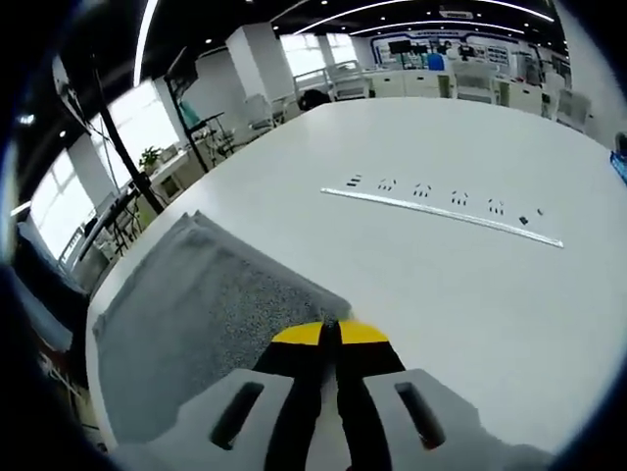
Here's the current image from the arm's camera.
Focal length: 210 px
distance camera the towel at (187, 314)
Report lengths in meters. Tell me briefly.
0.15 m, roughly.
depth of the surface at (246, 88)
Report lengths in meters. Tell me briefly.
3.35 m from the camera.
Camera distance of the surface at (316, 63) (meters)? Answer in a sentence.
The camera is 4.25 m from the surface at (316, 63).
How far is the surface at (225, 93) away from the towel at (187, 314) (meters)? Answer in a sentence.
It's about 5.02 m.
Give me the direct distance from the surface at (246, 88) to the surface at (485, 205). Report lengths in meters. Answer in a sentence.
They're about 4.65 m apart.
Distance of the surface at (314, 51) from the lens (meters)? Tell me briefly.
About 4.09 m.
